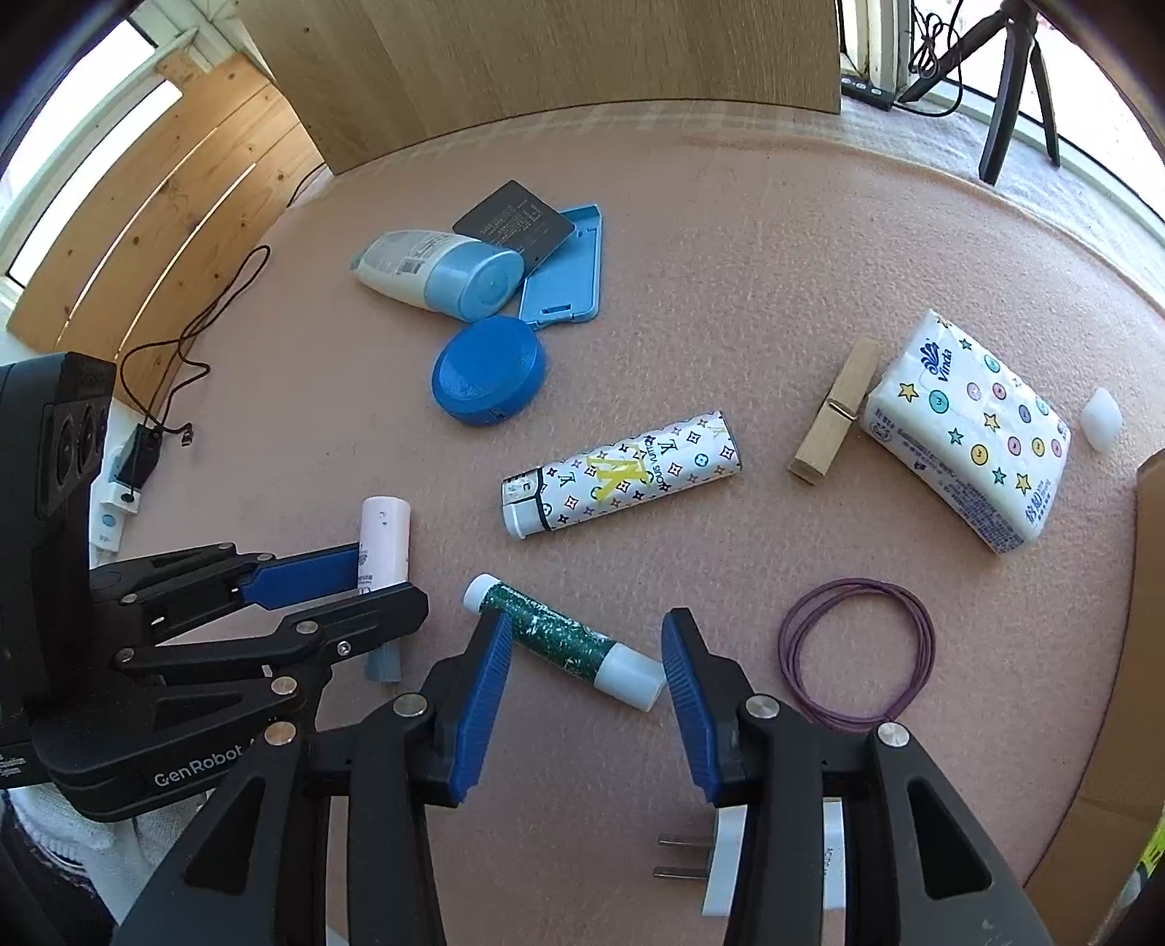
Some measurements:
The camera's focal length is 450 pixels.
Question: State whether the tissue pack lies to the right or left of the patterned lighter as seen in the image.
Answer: right

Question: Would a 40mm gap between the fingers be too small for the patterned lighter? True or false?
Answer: false

